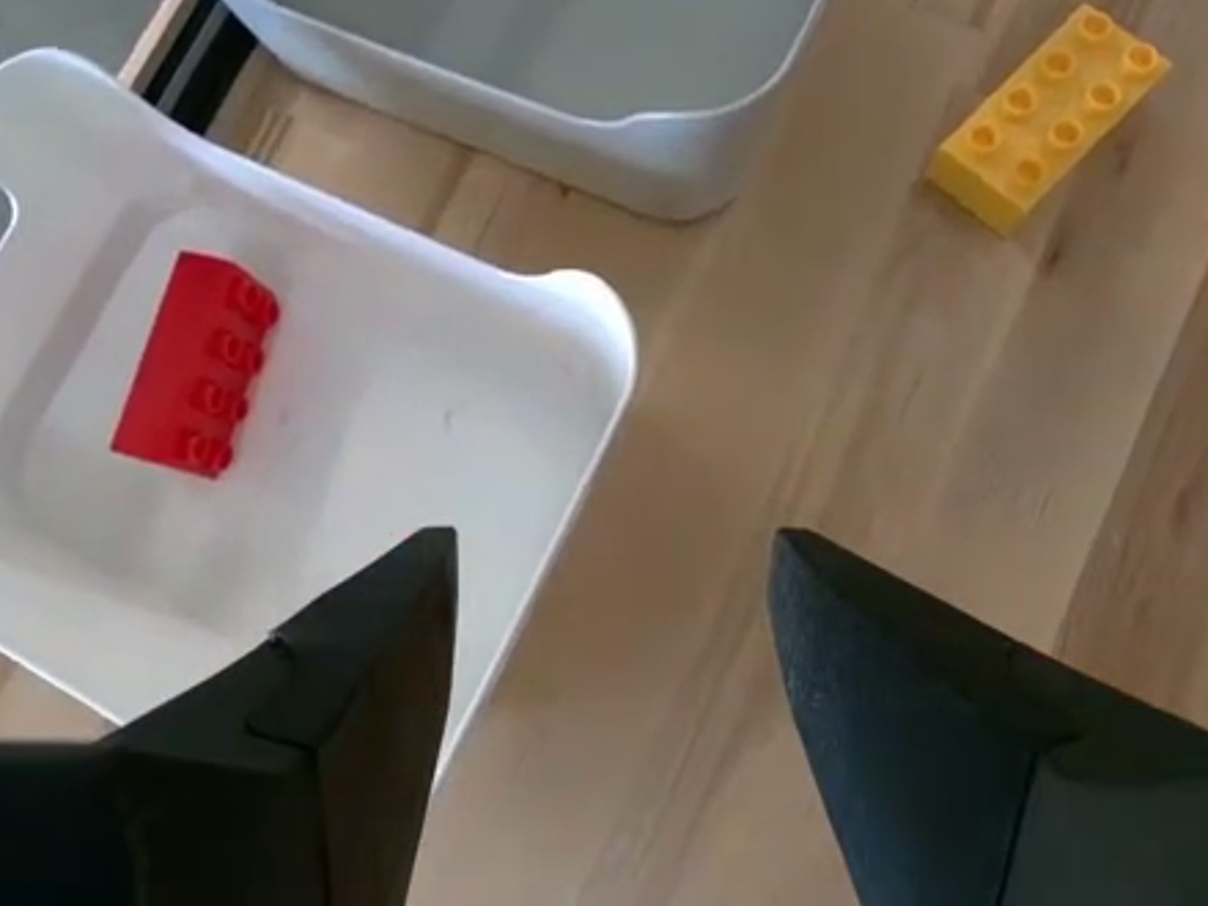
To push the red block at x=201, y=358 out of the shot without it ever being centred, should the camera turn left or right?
right
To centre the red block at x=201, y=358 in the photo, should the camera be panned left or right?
left
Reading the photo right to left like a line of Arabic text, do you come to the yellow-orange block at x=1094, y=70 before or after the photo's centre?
before
